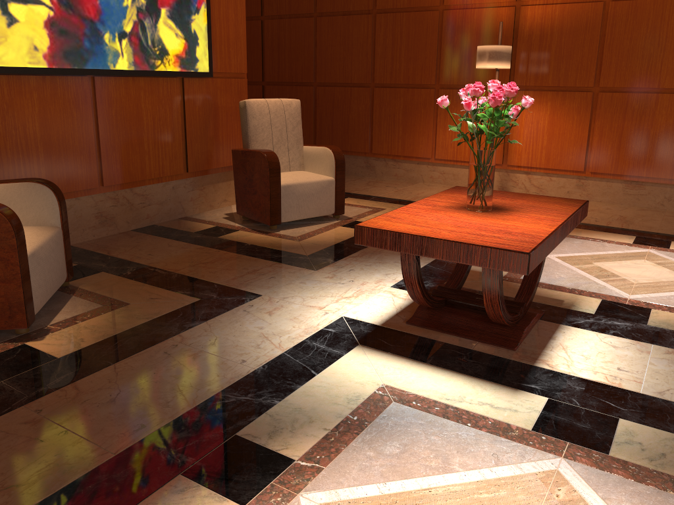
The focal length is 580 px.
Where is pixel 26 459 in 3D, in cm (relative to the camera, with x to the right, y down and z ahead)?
(-93, 69, 175)

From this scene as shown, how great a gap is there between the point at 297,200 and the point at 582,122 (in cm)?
298

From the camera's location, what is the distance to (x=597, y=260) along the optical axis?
3.82 meters

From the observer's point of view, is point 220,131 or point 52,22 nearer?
point 52,22

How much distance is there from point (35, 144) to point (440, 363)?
285cm

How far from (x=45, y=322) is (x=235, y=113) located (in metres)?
2.85

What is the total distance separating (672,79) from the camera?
5.13m

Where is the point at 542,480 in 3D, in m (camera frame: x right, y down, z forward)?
(0.59, 0.73, 1.69)

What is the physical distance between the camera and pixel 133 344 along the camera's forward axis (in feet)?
8.25

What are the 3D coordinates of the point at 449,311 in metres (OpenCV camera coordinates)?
(0.54, 0.40, 2.81)

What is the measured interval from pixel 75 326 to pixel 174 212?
2146 mm

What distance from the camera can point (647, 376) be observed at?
90.7 inches

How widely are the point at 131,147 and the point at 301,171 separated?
1.34m

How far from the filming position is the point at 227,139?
5.10 meters

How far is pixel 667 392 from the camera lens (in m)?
2.18

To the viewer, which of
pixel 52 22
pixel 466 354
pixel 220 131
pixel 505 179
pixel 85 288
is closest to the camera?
pixel 466 354

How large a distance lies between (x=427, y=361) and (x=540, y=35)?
434 cm

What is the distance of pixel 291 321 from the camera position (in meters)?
2.78

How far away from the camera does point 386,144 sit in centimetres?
677

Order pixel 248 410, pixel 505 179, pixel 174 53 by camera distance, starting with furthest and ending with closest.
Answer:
pixel 505 179
pixel 174 53
pixel 248 410

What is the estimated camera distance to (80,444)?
1.83m

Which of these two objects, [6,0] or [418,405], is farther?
[6,0]

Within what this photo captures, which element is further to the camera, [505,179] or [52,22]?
[505,179]
